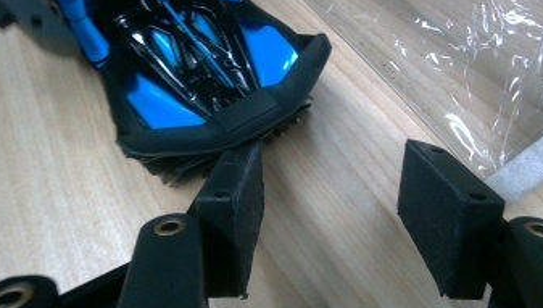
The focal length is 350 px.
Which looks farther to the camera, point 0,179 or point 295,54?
point 0,179

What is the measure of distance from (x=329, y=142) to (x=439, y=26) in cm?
8.3

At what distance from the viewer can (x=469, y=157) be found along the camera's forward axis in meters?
0.120

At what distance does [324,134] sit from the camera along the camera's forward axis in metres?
0.130

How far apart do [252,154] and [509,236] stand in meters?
0.057

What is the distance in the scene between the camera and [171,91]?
3.71 inches

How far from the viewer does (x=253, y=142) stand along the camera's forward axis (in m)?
0.090

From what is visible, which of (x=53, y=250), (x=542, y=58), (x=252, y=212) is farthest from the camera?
(x=542, y=58)

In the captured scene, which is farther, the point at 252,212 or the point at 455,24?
the point at 455,24

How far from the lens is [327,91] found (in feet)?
0.461

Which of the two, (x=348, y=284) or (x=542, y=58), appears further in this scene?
(x=542, y=58)

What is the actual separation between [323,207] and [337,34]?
8.4cm

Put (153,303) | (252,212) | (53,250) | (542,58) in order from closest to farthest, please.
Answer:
1. (153,303)
2. (252,212)
3. (53,250)
4. (542,58)

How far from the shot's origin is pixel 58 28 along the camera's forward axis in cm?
11.6

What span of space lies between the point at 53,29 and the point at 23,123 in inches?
1.88

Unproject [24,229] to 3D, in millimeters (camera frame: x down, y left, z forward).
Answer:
(25, 80, 120)

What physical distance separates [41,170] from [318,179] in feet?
0.325

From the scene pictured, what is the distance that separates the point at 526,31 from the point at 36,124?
0.211 metres

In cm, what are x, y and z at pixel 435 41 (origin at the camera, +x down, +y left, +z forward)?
(-5.0, -7.3, 15.1)

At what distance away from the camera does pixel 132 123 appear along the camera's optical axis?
0.089 metres

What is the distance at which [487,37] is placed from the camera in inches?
5.88

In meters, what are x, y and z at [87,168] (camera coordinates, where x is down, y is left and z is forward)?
(0.005, 0.065, 0.130)

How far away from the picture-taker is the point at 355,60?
0.148 m
